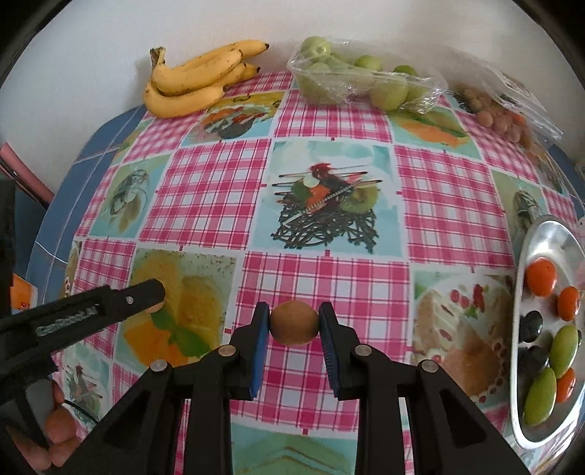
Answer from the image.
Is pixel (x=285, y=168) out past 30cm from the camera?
No.
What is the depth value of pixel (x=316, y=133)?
~20.7cm.
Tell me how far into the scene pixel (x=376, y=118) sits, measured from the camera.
~20.9cm.
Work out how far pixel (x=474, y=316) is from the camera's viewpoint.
~12.5cm.
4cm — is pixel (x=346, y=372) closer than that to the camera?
No.
